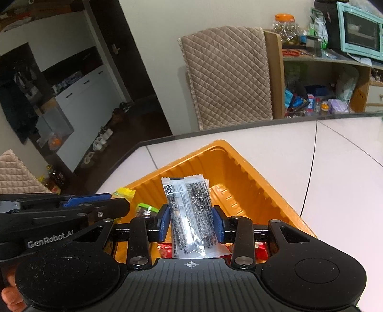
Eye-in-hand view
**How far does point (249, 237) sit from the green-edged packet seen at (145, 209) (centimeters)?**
21.1

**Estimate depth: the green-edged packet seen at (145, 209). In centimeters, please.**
26.0

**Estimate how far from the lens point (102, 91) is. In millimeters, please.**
2267

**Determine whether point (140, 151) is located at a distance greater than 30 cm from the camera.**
yes

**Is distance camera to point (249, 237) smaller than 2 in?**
no

